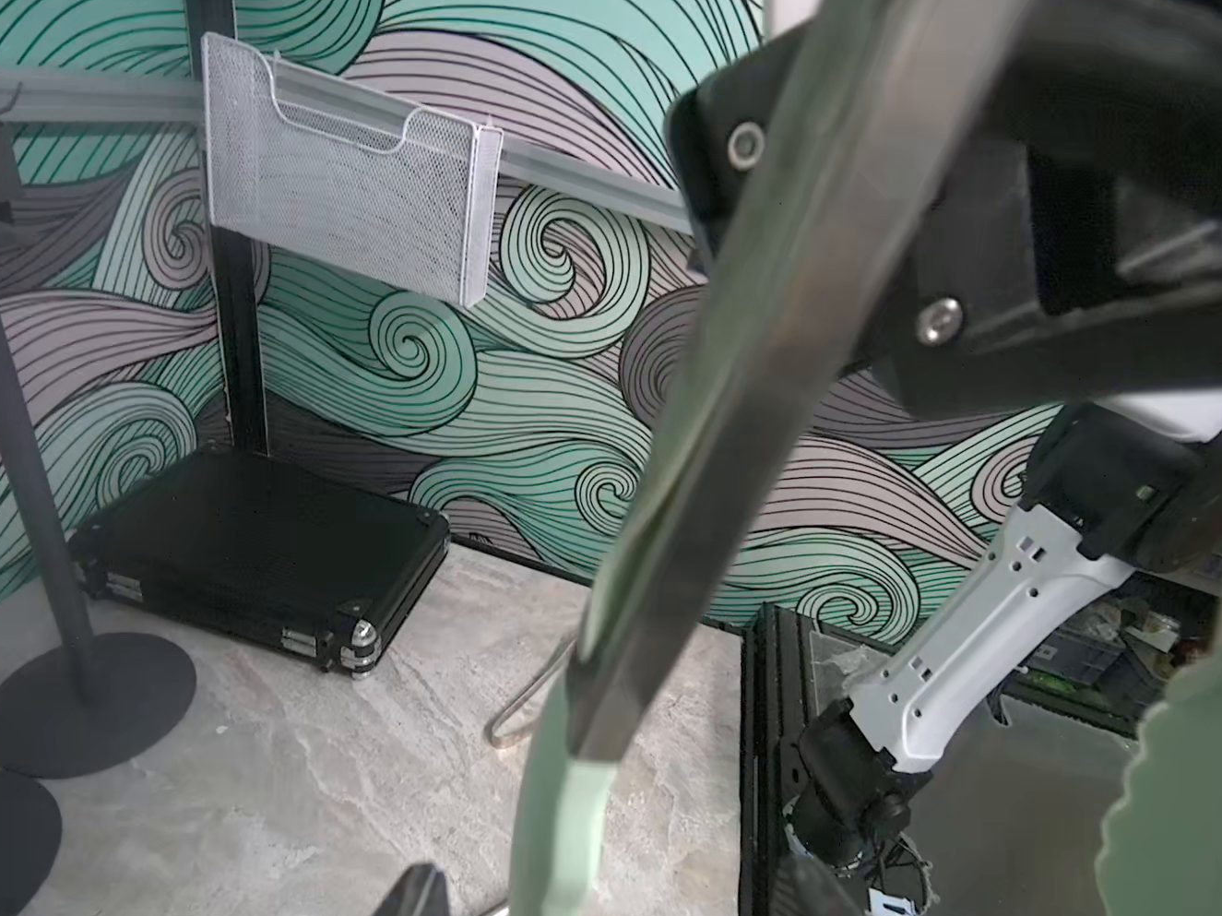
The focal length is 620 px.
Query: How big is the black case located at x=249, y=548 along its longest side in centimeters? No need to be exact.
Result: 30
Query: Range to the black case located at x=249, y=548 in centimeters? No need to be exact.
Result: 61
